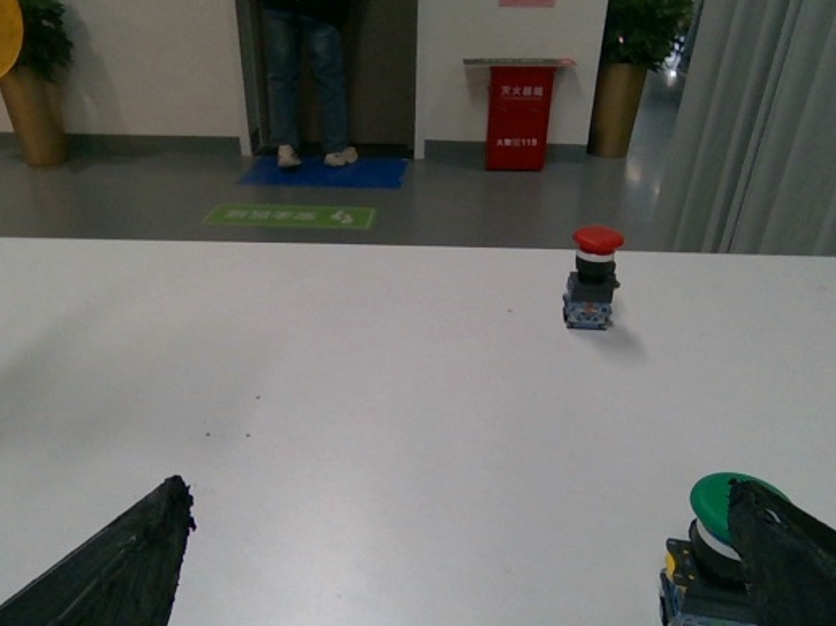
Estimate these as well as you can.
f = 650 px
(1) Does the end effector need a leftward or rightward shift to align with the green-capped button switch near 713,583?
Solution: Right.
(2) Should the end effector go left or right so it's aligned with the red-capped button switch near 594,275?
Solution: Right.
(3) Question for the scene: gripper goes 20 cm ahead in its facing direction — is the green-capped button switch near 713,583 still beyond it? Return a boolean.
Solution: False
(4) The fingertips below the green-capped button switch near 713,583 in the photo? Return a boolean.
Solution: False.
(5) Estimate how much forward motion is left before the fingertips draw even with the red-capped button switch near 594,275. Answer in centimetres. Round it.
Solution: 38 cm.
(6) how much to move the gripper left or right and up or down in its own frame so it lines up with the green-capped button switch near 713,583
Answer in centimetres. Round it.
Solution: Right: 11 cm; down: 13 cm.
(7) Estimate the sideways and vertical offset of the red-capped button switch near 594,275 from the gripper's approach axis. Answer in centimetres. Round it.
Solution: Right: 14 cm; down: 12 cm.
